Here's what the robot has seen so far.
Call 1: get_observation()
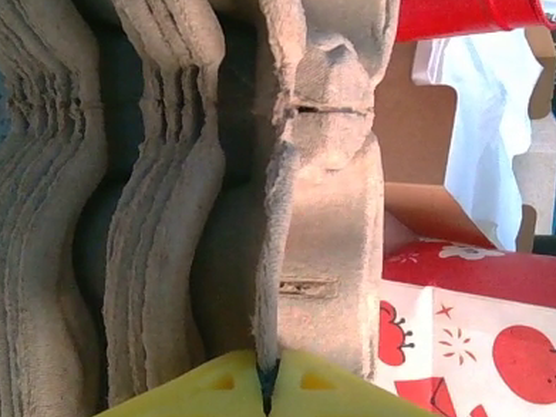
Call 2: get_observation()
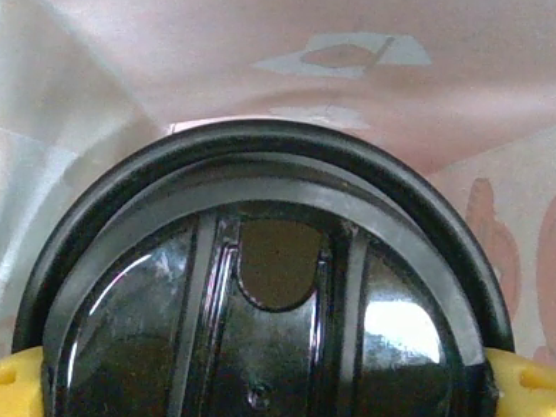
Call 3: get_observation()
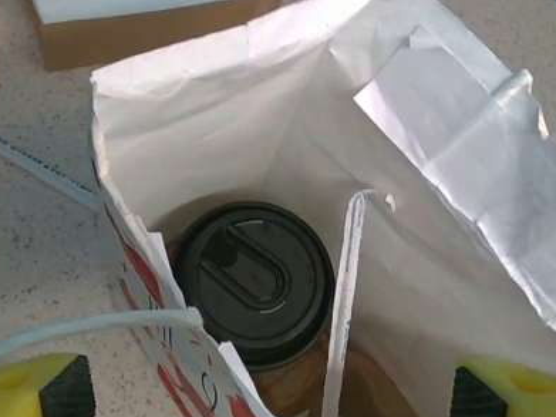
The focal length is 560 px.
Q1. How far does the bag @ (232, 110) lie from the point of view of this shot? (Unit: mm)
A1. Approx. 225 mm

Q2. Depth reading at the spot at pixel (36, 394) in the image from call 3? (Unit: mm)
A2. Approx. 75 mm

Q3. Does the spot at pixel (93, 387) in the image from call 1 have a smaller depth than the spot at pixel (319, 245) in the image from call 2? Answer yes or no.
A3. No

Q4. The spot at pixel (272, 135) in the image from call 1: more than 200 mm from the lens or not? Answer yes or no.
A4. No

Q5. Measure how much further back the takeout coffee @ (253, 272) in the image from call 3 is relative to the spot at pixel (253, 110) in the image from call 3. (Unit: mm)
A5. Approx. 45 mm

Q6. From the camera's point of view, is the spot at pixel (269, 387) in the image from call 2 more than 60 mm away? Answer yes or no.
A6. Yes

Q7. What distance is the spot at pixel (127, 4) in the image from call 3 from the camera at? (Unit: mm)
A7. Approx. 434 mm

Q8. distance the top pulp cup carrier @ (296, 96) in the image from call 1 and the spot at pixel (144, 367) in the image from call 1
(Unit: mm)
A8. Approx. 54 mm

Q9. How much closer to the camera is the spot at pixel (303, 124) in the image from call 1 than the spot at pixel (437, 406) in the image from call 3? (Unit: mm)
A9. 236 mm

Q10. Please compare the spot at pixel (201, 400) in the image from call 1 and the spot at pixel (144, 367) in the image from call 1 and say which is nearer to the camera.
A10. The spot at pixel (201, 400) in the image from call 1

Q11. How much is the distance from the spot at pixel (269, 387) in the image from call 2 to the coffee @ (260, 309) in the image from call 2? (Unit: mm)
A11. Approx. 11 mm

